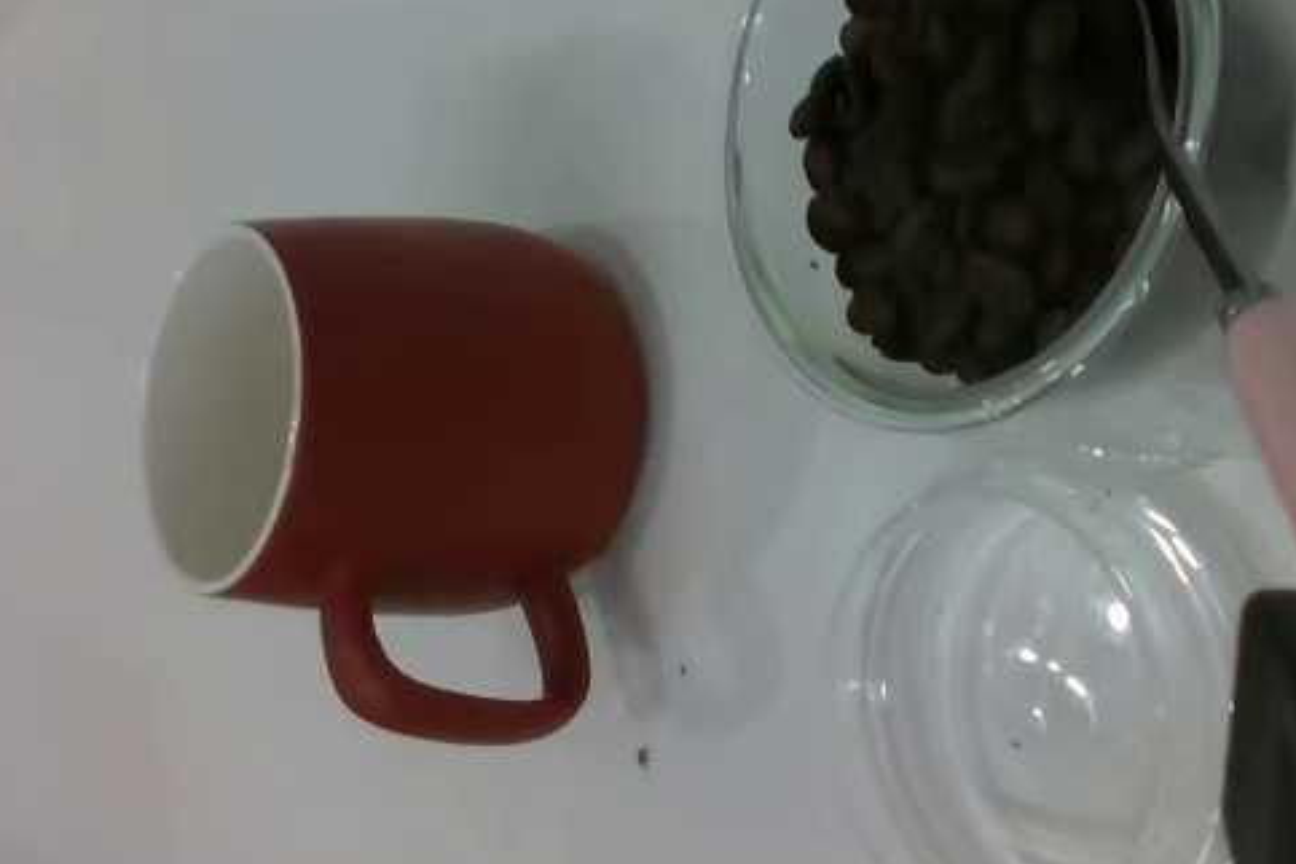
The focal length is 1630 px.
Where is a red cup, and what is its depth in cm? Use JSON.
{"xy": [398, 403], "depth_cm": 33.6}
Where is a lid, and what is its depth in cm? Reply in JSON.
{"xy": [1037, 623], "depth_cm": 29.9}
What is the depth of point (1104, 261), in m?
0.22
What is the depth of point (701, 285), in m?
0.38
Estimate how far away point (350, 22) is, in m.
0.52
